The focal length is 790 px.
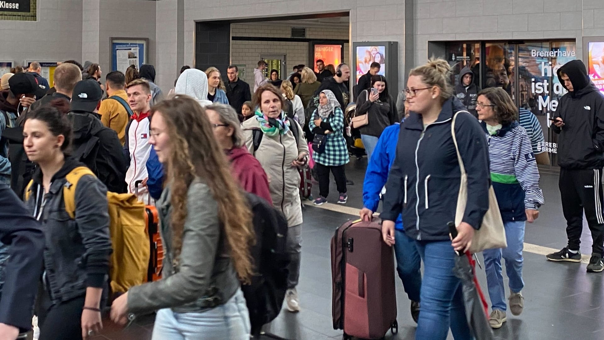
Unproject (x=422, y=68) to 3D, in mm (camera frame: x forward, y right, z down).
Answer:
(4457, 682, -573)

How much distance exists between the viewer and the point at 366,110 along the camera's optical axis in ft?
36.9

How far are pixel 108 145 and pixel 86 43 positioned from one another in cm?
1760

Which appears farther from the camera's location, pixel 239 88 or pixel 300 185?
pixel 239 88

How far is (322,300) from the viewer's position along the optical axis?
256 inches

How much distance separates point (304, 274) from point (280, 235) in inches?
156

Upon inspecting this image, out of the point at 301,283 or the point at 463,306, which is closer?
the point at 463,306

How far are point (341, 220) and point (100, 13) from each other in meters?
13.8

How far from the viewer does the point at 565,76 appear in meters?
7.67

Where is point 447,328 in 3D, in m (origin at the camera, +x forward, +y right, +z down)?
(4.25, 0.79, 0.85)

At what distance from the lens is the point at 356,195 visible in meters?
12.0

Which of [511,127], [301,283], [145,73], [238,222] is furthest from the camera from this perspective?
[145,73]

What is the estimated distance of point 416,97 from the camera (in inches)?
174

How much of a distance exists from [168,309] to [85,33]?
66.3ft

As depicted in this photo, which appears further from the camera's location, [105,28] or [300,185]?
[105,28]

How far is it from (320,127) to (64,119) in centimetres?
742

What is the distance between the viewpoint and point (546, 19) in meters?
14.1

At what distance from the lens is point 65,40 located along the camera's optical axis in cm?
2166

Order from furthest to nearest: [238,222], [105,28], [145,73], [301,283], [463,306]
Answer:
[105,28]
[145,73]
[301,283]
[463,306]
[238,222]

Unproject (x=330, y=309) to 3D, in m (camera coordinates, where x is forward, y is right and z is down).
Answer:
(6.24, 0.23, 1.10)

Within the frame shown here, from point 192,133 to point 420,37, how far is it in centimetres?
1393

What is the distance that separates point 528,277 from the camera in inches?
281

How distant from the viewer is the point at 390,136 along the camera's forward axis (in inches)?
213
